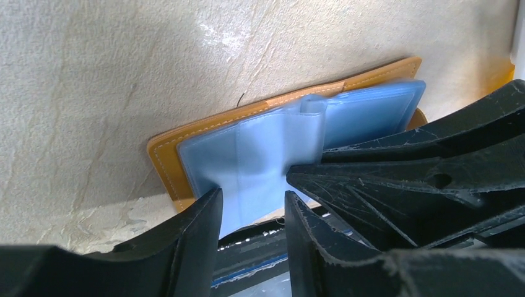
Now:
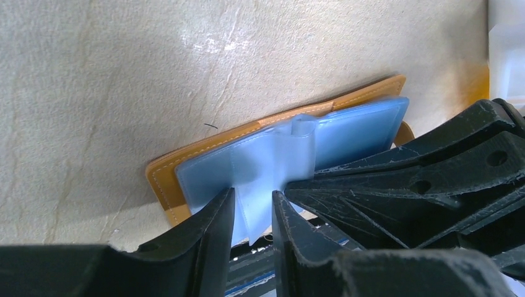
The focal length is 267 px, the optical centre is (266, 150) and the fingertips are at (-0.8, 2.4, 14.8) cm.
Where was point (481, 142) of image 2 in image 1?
[516, 133]
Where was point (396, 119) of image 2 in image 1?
[411, 103]
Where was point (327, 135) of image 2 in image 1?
[337, 116]
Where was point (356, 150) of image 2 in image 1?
[367, 131]
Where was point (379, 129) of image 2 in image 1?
[392, 113]
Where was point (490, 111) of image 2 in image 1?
[523, 96]
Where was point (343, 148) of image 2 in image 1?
[354, 129]
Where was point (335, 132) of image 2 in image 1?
[346, 113]
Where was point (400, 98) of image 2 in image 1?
[416, 81]
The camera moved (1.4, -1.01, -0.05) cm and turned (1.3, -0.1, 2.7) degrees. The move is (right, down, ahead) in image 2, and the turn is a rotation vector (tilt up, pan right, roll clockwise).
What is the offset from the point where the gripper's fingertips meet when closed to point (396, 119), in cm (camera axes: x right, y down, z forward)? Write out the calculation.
In image 1: (411, 103)
Lens distortion: small
Without the rotation = (411, 103) rotated by (-1.3, 0.1, -2.7) degrees = (409, 102)
Disparity in y = 102 - 119 = -17 px
Pixels from centre = 102 - 150 = -48 px
Depth = (focal length · move down - pixels from centre · move ahead) / disparity = (267 · (-1.01) - (-48) · (-0.05)) / (-17) = (-269.67 - 2.4) / (-17) = -272.07 / (-17) = 16.0 cm
Right of the camera = (x - centre x) · depth / focal length = (396 - 266) · 16.0 / 267 = 7.8 cm
Down from the camera = (y - centre y) · depth / focal length = (119 - 150) · 16.0 / 267 = -1.9 cm
Offset = (right, down, depth) - fingertips = (7.8, -1.9, 16.0) - (-0.8, 2.4, 14.8) = (8.6, -4.3, 1.2) cm
If I closed now, would that point be between the fingertips? no
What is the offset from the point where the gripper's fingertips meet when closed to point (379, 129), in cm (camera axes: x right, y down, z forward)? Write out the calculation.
In image 1: (392, 113)
Lens distortion: small
Without the rotation = (392, 113) rotated by (-1.3, 0.1, -2.7) degrees = (390, 113)
Disparity in y = 113 - 129 = -16 px
Pixels from centre = 113 - 150 = -37 px
Depth = (focal length · move down - pixels from centre · move ahead) / disparity = (267 · (-1.01) - (-37) · (-0.05)) / (-16) = (-269.67 - 1.85) / (-16) = -271.52 / (-16) = 17.0 cm
Right of the camera = (x - centre x) · depth / focal length = (379 - 266) · 17.0 / 267 = 7.2 cm
Down from the camera = (y - centre y) · depth / focal length = (129 - 150) · 17.0 / 267 = -1.3 cm
Offset = (right, down, depth) - fingertips = (7.2, -1.3, 17.0) - (-0.8, 2.4, 14.8) = (8.0, -3.7, 2.2) cm
If I closed now, would that point be between the fingertips? no
